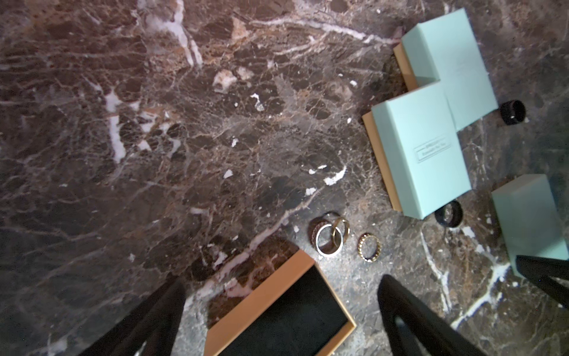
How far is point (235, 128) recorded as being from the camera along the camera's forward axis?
0.136 metres

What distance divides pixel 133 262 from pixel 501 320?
31.5cm

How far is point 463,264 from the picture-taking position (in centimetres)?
18.0

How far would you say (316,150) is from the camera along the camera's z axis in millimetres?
150

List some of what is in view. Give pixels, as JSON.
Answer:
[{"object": "beaded band", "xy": [370, 246]}]

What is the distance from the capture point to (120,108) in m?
0.120

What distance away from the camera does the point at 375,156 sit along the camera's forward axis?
16.2 centimetres

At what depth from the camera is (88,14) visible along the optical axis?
0.118 m

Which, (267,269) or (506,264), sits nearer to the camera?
(267,269)

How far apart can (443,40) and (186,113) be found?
192 millimetres

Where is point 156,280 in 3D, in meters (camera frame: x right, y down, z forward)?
(-0.074, 0.061, 0.120)

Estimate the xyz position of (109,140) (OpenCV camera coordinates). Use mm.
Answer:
(-100, -18, 118)

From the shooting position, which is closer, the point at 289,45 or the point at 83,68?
the point at 83,68

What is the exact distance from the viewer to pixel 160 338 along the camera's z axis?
0.267ft

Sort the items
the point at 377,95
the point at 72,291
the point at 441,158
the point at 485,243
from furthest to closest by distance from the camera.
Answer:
the point at 485,243 > the point at 377,95 > the point at 441,158 > the point at 72,291

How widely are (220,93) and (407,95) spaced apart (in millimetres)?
126

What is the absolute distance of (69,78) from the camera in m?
0.114

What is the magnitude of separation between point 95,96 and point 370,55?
0.197 metres
